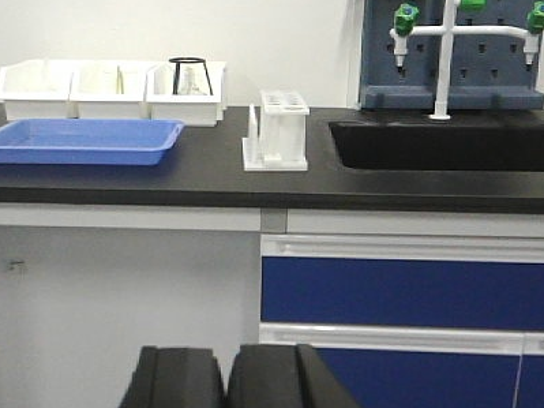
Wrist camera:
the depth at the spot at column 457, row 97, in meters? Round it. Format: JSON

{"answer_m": 1.55}

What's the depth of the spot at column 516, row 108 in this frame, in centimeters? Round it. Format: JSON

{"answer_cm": 154}

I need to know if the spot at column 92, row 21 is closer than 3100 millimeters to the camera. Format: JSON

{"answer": true}

